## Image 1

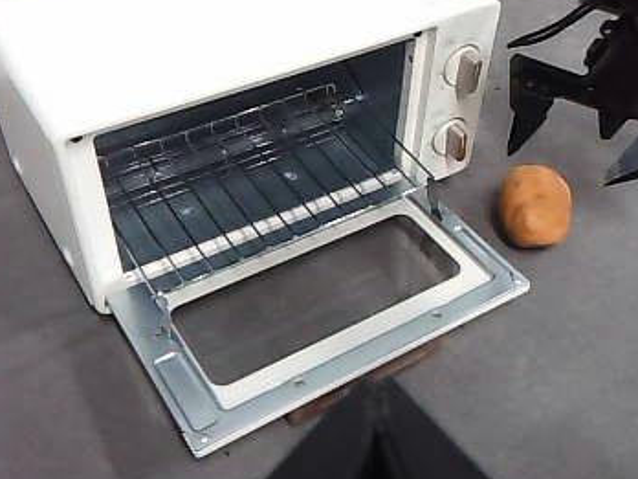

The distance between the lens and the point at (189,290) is 67.1 cm.
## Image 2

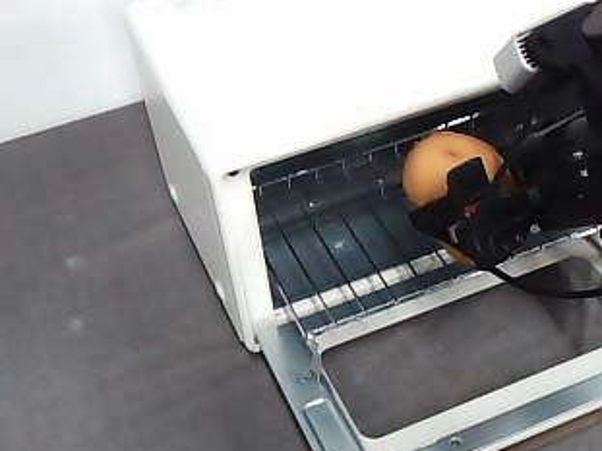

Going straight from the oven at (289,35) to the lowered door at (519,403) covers 28.8 cm.
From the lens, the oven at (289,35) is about 60.1 cm away.
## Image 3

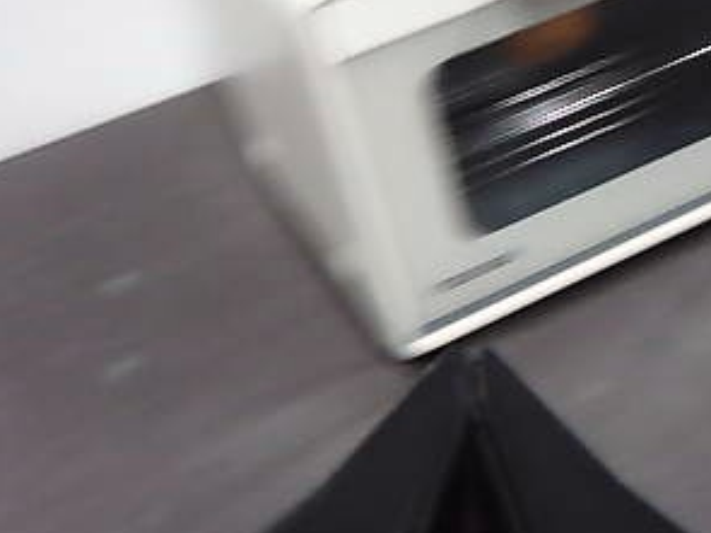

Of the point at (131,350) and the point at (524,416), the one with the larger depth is the point at (131,350).
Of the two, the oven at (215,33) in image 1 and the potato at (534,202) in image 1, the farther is the potato.
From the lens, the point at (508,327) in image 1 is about 68.2 cm away.
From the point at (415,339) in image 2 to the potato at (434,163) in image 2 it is 17.9 cm.
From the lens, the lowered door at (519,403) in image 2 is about 56.5 cm away.
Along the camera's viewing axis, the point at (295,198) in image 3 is 57.9 cm out.
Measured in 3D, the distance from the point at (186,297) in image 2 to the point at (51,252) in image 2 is 13.7 cm.
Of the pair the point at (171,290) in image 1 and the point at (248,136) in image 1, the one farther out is the point at (248,136) in image 1.
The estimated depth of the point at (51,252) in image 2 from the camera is 77.2 cm.
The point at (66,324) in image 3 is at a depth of 61.0 cm.
